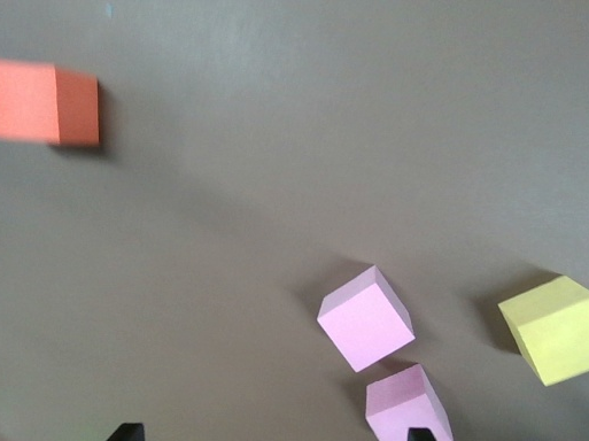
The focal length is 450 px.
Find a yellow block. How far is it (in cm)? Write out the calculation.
Location: (559, 327)
Opposite edges: (541, 285), (580, 373)
Size in the image = sqrt((580 - 541)**2 + (373 - 285)**2) = 96 px
True size ~ 8.2 cm
Distance from the camera = focal length * true size / size in the image = 450 * 8.2 / 96 = 38.4 cm
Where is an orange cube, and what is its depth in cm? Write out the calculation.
Location: (44, 101)
Opposite edges: (39, 142), (48, 63)
Size in the image = sqrt((48 - 39)**2 + (142 - 63)**2) = 80 px
True size ~ 6.5 cm
Distance from the camera = focal length * true size / size in the image = 450 * 6.5 / 80 = 36.6 cm
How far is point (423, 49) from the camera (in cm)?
37.1
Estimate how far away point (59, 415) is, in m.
0.535
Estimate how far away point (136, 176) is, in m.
0.439
